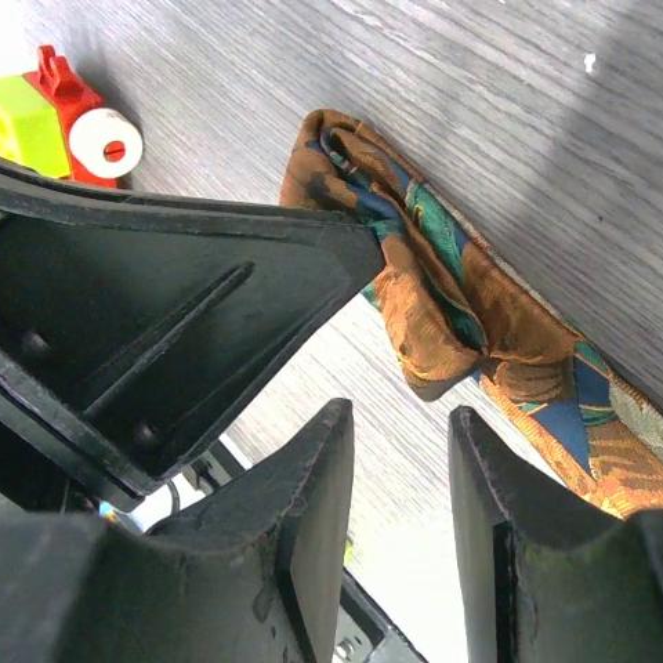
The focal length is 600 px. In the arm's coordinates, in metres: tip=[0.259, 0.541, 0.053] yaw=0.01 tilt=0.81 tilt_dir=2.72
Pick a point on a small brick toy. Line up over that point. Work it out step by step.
Small brick toy: at (66, 137)
Where the gripper would land: (436, 386)
Offset right in the image ~ -0.199 m
Offset up in the image ~ 0.033 m
Image right, in the arm's axes = (cos(yaw), sin(yaw)) = (cos(0.01), sin(0.01)) = (1.000, 0.010)
Image up, in the arm's axes = (-sin(yaw), cos(yaw)) = (-0.010, 1.000)
Move = offset right * image right + offset up * image up = -0.199 * (1.000, 0.010) + 0.033 * (-0.010, 1.000) = (-0.199, 0.031) m
Target = tip + move = (0.259, 0.541) + (-0.199, 0.031) = (0.060, 0.572) m
Distance to move = sqrt((-0.199)**2 + 0.031**2) = 0.201 m
Lined up already (within 0.02 m)? 0.201 >= 0.02, so no
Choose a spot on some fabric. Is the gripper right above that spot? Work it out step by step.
Fabric: at (473, 328)
Where the gripper would land: (436, 386)
Offset right in the image ~ 0.004 m
Offset up in the image ~ 0.016 m
Image right, in the arm's axes = (cos(yaw), sin(yaw)) = (cos(0.01), sin(0.01)) = (1.000, 0.010)
Image up, in the arm's axes = (-sin(yaw), cos(yaw)) = (-0.010, 1.000)
Move = offset right * image right + offset up * image up = 0.004 * (1.000, 0.010) + 0.016 * (-0.010, 1.000) = (0.004, 0.016) m
Target = tip + move = (0.259, 0.541) + (0.004, 0.016) = (0.263, 0.557) m
Distance to move = sqrt(0.004**2 + 0.016**2) = 0.016 m
Lined up (within 0.02 m)? 0.016 < 0.02, so yes
